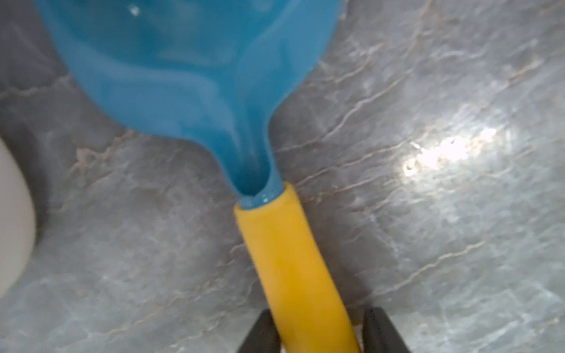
<question>Find the veined gray table. Give the pixel, then the depth in cm. It may not be in the frame, in which case answer 'can't see it'.</question>
<answer>(x=469, y=225), 7.9 cm</answer>
<question>farther from camera: the spot at pixel (x=30, y=334) or the spot at pixel (x=4, y=9)?</question>
<answer>spot at pixel (x=30, y=334)</answer>
<question>If I'm looking through this camera, how far away is the spot at pixel (x=538, y=32)? Report lengths in cm.</question>
<answer>5.7</answer>
